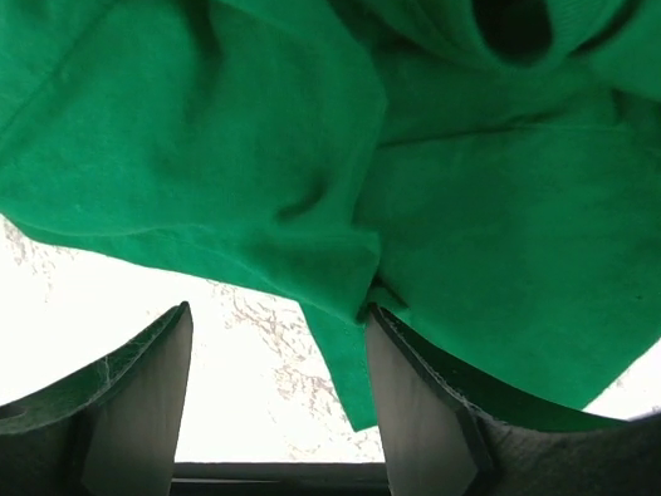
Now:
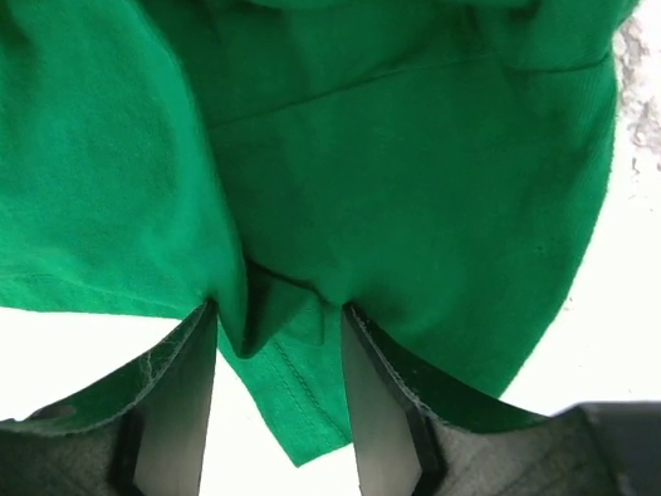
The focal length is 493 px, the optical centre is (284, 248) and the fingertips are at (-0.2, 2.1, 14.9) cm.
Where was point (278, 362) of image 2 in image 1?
[360, 344]
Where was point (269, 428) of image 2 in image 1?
[338, 396]
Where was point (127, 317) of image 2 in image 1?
[227, 285]
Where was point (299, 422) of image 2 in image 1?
[367, 395]
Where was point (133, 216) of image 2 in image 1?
[273, 212]
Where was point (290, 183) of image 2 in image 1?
[414, 204]
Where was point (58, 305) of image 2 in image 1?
[164, 264]
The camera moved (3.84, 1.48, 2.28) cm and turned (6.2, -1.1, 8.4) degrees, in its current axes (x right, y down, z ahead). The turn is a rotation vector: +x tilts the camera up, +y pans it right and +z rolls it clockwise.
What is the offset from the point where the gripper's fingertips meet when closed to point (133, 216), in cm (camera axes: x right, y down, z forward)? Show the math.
In image 1: (273, 212)
Lens distortion: small
With the camera's turn undone = (273, 212) rotated by (-6.2, 1.1, -8.4) degrees = (281, 267)
Disparity in x = 281 - 133 = 148 px
Pixels from centre = 281 - 284 = -3 px
Depth = (focal length * move right - pixels from centre * move ahead) / disparity = (493 * 3.84 - (-3) * 2.28) / 148 = (1893.12 - (-6.84)) / 148 = 1899.96 / 148 = 12.8 cm
Right of the camera = (x - centre x) * depth / focal length = (133 - 284) * 12.8 / 493 = -3.9 cm
Down from the camera = (y - centre y) * depth / focal length = (216 - 248) * 12.8 / 493 = -0.8 cm
From the fingertips = (right, down, depth) - fingertips = (-3.9, -0.8, 12.8) - (-0.2, 2.1, 14.9) = (-3.7, -2.9, -2.1) cm
If I closed now, would that point be between the fingertips? no
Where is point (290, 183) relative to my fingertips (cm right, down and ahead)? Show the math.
In image 1: (414, 204)
Lens distortion: small
With the camera's turn undone = (414, 204) rotated by (-6.2, 1.1, -8.4) degrees = (419, 238)
Disparity in x = 419 - 290 = 129 px
Pixels from centre = 419 - 284 = 135 px
Depth = (focal length * move right - pixels from centre * move ahead) / disparity = (493 * 3.84 - 135 * 2.28) / 129 = (1893.12 - 307.8) / 129 = 1585.32 / 129 = 12.3 cm
Right of the camera = (x - centre x) * depth / focal length = (290 - 284) * 12.3 / 493 = 0.1 cm
Down from the camera = (y - centre y) * depth / focal length = (183 - 248) * 12.3 / 493 = -1.6 cm
From the fingertips = (right, down, depth) - fingertips = (0.1, -1.6, 12.3) - (-0.2, 2.1, 14.9) = (0.3, -3.7, -2.6) cm
If I closed now, would that point be between the fingertips? no
